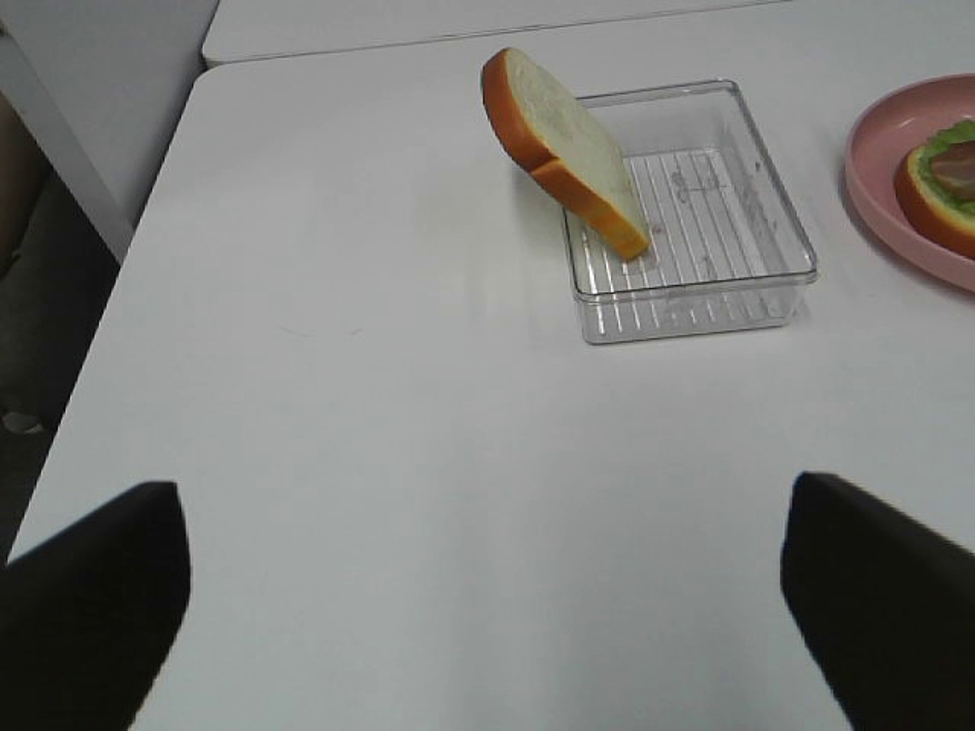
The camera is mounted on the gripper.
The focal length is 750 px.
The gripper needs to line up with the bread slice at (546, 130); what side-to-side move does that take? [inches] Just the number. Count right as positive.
1.6
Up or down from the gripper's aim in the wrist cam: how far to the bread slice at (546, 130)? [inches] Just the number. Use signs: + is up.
1.1
